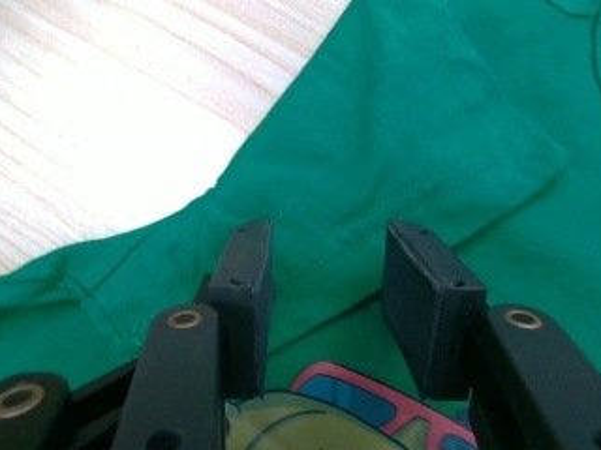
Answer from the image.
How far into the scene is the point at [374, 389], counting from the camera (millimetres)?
104 mm.
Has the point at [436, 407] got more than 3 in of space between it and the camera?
Yes.
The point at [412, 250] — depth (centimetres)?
8.2 cm.
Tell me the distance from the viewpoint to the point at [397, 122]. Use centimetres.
13.2 cm.
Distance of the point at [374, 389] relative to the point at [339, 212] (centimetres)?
4.9 cm.
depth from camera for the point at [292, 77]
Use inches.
5.4 in.
